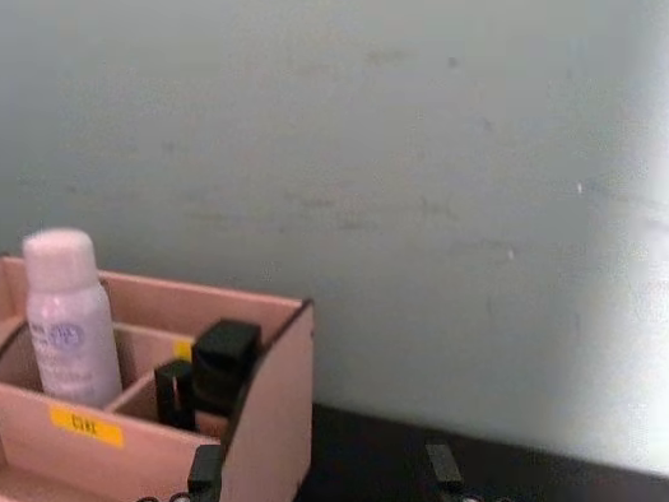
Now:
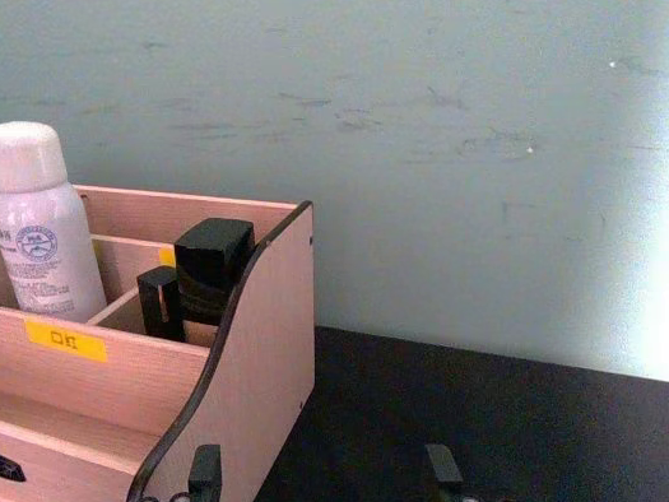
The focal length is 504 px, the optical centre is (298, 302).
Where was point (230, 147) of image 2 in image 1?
[239, 237]
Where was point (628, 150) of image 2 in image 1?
[598, 260]
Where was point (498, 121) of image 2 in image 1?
[482, 228]
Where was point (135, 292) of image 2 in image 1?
[150, 379]
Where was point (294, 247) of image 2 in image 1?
[296, 344]
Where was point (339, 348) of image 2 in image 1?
[334, 426]
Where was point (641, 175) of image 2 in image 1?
[610, 281]
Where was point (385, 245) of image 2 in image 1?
[380, 331]
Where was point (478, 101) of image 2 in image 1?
[464, 210]
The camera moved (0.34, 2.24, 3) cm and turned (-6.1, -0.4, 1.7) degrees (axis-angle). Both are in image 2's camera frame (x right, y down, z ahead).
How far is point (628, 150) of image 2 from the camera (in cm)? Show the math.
Match in image 1: (598, 260)
Lens distortion: small
Corrected for the turn = (598, 260) rotated by (6.1, 0.4, -1.7) degrees = (605, 196)
Shift in y = 196 - 150 = 46 px
Pixels from centre = 196 - 302 = -106 px
Depth = (focal length * move down - pixels from centre * move ahead) / shift = (504 * 2.24 - (-106) * 3) / 46 = (1128.96 - (-318)) / 46 = 1446.96 / 46 = 31.5 cm
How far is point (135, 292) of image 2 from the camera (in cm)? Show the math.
Match in image 1: (150, 379)
Lens distortion: small
Corrected for the turn = (150, 379) rotated by (6.1, 0.4, -1.7) degrees = (157, 329)
Shift in y = 329 - 292 = 37 px
Pixels from centre = 329 - 302 = 27 px
Depth = (focal length * move down - pixels from centre * move ahead) / shift = (504 * 2.24 - 27 * 3) / 37 = (1128.96 - 81) / 37 = 1047.96 / 37 = 28.3 cm
